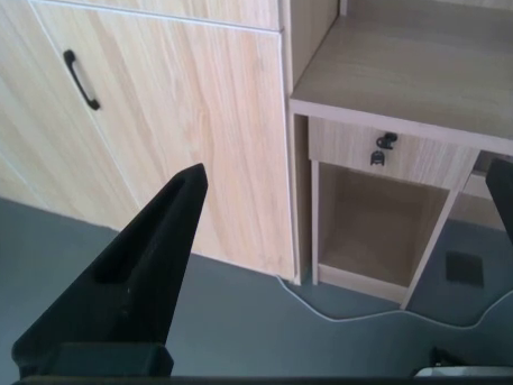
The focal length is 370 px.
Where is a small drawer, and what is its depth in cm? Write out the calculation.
Pixel: (424, 161)
Opposite edges: (309, 139), (471, 170)
Size in pixels = √((471 − 309)² + (170 − 139)²) = 165 px
Physical size ≈ 26.2 cm
Depth = focal length × physical size / size in pixels = 370 × 26.2 / 165 = 58.8 cm
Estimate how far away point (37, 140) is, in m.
0.874
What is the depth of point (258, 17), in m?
0.483
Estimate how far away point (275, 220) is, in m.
0.803
